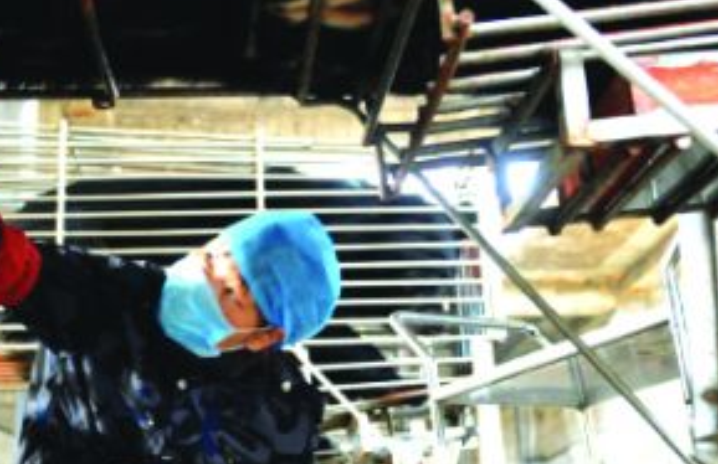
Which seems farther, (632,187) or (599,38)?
(632,187)

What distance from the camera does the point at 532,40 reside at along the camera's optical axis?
1.84 m

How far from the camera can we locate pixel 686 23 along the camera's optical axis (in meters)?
1.78

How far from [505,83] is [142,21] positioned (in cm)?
61

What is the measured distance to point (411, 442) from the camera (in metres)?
3.98

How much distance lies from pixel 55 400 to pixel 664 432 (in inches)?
45.6

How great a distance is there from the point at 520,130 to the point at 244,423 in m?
0.75

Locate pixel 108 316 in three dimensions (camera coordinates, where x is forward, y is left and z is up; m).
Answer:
(1.89, 0.44, -0.15)

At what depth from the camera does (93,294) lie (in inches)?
73.3

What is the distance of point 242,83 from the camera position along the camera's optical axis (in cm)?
190

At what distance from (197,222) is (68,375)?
274cm

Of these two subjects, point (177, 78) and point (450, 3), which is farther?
point (177, 78)

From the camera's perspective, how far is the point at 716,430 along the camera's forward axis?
2.15m

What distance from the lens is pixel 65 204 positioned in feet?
14.9

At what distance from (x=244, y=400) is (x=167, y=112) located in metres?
4.04

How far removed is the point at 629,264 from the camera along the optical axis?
23.2 ft

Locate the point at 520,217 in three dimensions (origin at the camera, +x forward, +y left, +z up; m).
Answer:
(2.05, -0.29, 0.03)

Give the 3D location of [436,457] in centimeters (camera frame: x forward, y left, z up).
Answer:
(363, -25, -74)

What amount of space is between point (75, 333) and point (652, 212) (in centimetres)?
110

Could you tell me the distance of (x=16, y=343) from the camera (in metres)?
4.31
